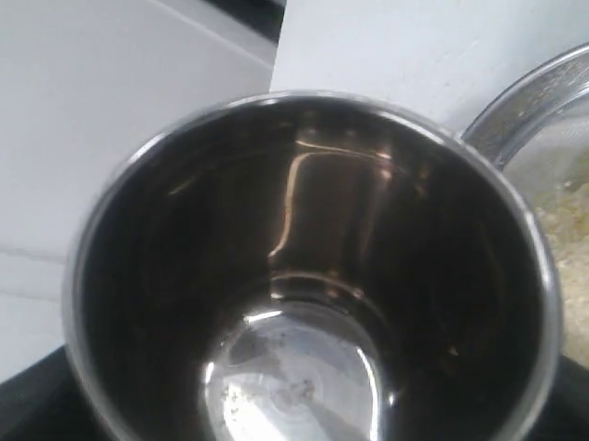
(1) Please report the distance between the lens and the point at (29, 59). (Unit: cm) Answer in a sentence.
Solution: Along the camera's viewing axis, the point at (29, 59) is 80.8 cm out.
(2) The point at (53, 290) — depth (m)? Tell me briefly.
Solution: The depth of the point at (53, 290) is 0.861 m.
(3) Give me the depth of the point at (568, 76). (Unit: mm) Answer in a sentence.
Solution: The point at (568, 76) has a depth from the camera of 263 mm.
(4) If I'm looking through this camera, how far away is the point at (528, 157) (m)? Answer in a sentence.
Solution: In this image, the depth of the point at (528, 157) is roughly 0.305 m.
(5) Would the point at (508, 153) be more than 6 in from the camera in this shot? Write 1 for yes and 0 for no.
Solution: 1
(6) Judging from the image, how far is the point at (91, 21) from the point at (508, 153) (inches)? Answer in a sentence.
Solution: In the real scene, the point at (91, 21) and the point at (508, 153) are separated by 32.5 in, point to point.
